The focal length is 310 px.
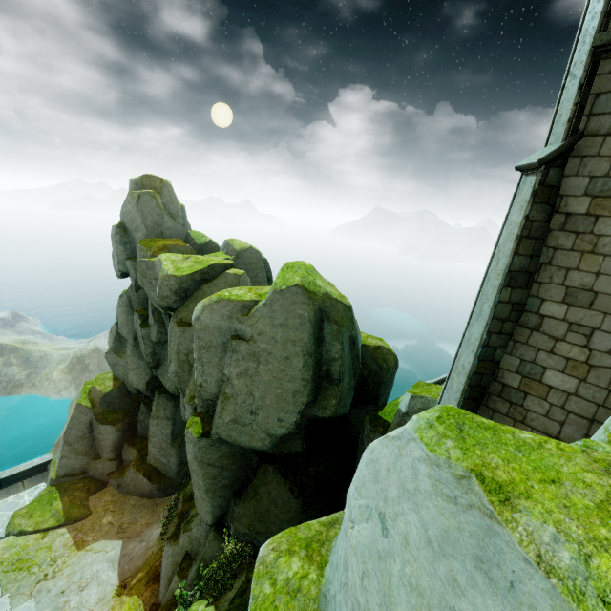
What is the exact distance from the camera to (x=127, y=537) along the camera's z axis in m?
17.7

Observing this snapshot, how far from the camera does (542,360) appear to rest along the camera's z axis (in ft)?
22.0

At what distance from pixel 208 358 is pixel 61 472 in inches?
772

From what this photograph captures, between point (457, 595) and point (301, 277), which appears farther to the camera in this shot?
point (301, 277)

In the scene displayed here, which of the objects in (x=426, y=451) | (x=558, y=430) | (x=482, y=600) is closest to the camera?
(x=482, y=600)

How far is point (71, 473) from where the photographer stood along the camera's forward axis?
20.8 meters

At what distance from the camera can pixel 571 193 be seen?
20.1 feet

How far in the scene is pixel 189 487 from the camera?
51.9 feet

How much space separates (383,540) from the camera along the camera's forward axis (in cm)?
330

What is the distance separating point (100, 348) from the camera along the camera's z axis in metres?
52.0

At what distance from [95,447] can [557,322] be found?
26.7 metres

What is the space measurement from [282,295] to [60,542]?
20.6m

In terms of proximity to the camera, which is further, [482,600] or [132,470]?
[132,470]

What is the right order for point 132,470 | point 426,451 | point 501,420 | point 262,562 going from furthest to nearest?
1. point 132,470
2. point 501,420
3. point 262,562
4. point 426,451

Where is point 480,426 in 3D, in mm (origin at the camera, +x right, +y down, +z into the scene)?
(2068, 1425, 3605)

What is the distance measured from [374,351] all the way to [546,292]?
6.65 meters

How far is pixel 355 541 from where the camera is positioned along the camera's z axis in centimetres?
360

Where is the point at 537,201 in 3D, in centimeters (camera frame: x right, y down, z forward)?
(476, -213, 628)

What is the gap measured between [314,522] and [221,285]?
382 inches

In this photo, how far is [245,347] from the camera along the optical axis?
877 cm

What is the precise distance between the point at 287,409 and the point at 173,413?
1462 centimetres

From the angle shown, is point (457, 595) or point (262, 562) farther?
point (262, 562)

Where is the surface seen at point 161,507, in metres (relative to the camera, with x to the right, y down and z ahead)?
(-9.16, 12.87, 19.47)
